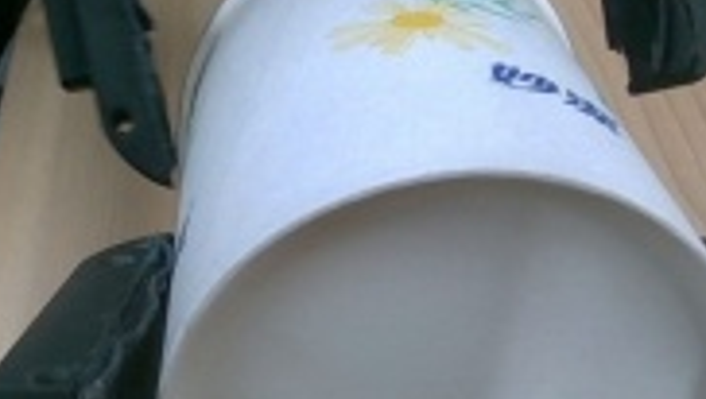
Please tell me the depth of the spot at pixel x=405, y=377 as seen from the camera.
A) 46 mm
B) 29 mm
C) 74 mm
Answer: C) 74 mm
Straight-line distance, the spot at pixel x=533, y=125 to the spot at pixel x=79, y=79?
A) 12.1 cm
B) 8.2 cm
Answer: B) 8.2 cm
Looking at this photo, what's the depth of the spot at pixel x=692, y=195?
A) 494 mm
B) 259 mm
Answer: B) 259 mm
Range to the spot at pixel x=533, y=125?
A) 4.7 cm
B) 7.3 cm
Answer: B) 7.3 cm
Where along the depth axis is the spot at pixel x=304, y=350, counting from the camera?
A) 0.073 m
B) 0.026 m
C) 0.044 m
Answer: A) 0.073 m
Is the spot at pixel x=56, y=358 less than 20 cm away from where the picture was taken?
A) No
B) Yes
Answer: B) Yes
